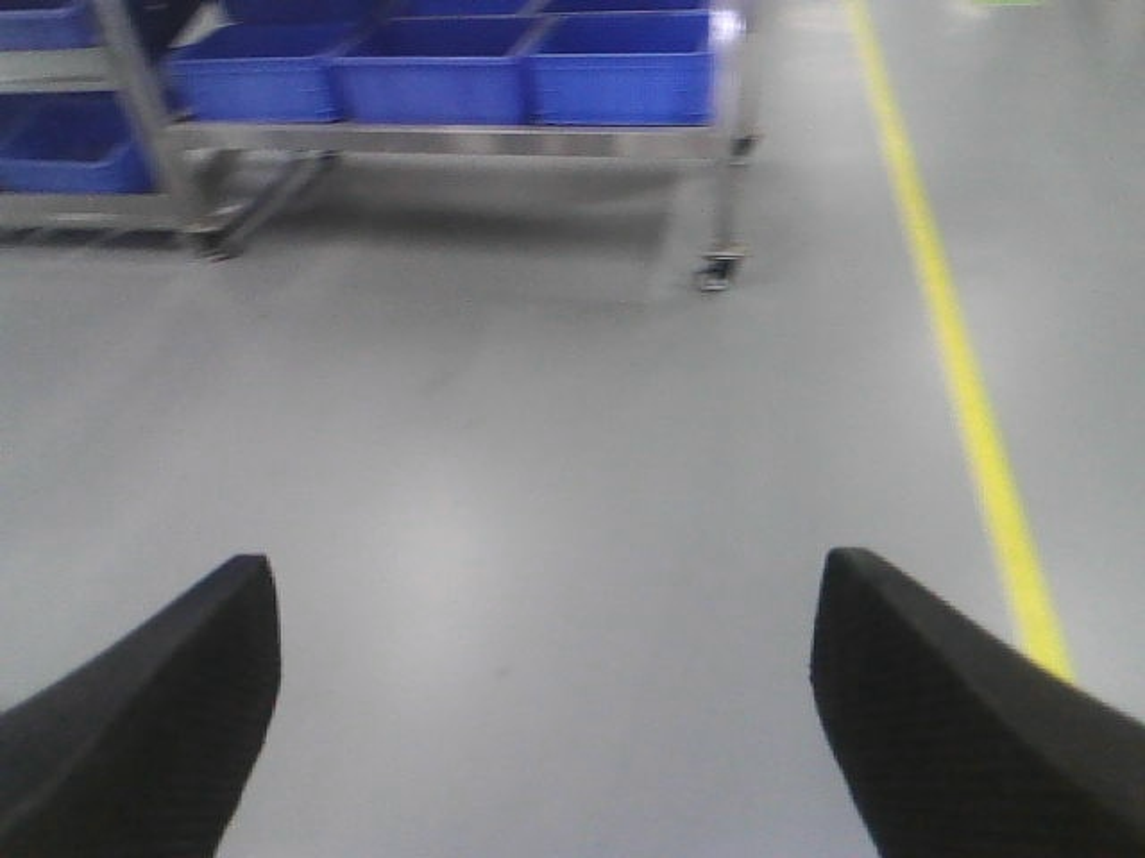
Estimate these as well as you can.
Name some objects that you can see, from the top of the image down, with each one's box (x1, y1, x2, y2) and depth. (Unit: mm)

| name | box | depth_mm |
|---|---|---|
| metal rack cart | [0, 0, 759, 291] | 2354 |
| blue plastic bin | [530, 13, 714, 125] | 1944 |
| blue plastic bin | [335, 18, 535, 125] | 2069 |
| blue plastic bin | [166, 25, 354, 122] | 2158 |
| blue plastic bin | [0, 93, 152, 193] | 2570 |

